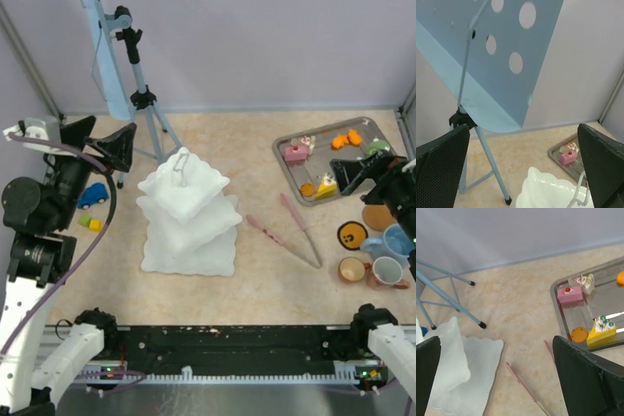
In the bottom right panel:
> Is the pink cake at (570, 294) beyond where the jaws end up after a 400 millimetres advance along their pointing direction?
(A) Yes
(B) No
B
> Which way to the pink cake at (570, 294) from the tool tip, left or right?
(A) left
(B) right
B
